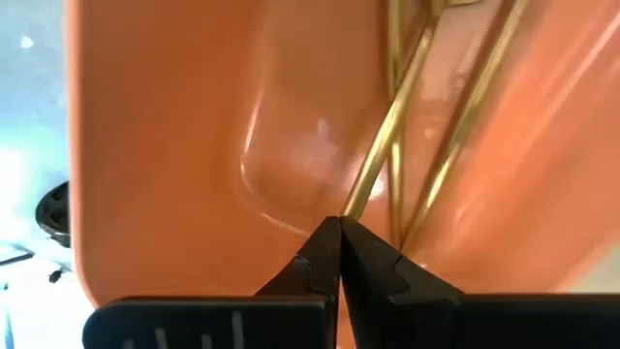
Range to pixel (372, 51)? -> approx. 0.12 metres
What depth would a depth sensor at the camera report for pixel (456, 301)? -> approx. 0.04 metres
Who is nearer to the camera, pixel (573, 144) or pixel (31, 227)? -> pixel (573, 144)
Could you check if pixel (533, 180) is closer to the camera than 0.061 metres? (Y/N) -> N
